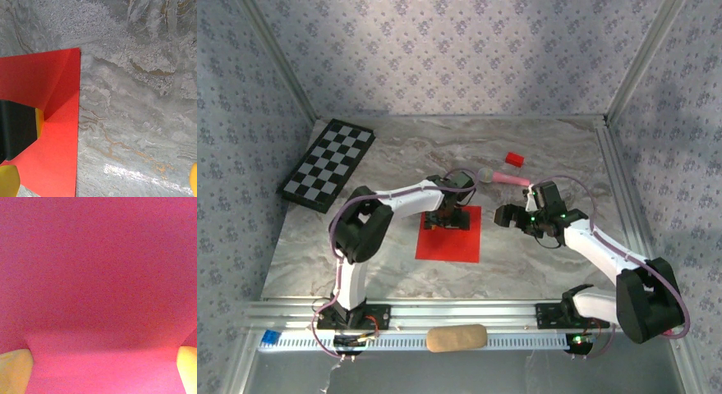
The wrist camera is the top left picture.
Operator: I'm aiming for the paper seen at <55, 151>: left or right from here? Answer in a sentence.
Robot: I'm going with left.
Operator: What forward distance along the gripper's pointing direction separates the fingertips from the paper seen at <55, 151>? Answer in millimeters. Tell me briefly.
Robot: The paper seen at <55, 151>: 106 millimeters.
